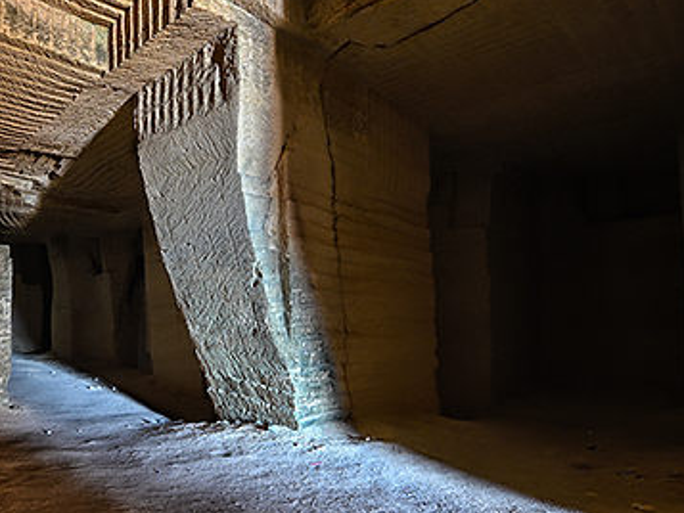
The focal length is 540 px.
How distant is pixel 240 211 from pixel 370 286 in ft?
4.75

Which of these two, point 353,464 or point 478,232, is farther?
point 478,232

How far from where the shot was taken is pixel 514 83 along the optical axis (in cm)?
513

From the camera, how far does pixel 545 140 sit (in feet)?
21.9

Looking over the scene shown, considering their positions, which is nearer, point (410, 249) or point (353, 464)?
point (353, 464)

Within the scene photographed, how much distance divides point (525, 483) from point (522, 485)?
100 mm

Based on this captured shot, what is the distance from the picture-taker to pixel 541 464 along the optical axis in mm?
4007

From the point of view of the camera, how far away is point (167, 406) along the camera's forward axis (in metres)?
5.60

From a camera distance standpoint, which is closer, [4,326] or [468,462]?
[468,462]

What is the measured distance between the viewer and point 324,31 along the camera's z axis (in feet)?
13.4

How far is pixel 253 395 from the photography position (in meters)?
4.12

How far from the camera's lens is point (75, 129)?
4645 mm

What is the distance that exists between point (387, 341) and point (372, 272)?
2.06 ft

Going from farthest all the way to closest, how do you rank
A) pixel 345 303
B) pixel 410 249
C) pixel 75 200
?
pixel 75 200 > pixel 410 249 > pixel 345 303

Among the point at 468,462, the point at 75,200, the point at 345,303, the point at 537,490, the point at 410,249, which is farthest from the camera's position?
the point at 75,200

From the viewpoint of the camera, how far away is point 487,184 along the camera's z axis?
23.2ft

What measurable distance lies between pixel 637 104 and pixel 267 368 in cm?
451

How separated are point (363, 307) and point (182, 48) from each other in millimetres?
2408

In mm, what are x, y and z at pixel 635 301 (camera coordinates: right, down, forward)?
(3876, 649, 8026)

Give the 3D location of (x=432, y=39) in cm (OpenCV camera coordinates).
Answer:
(63, -159, 430)

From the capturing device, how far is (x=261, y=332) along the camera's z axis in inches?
153

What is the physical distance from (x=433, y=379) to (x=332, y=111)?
2.70 metres

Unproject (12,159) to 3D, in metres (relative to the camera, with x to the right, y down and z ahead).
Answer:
(-3.23, -0.96, 4.94)
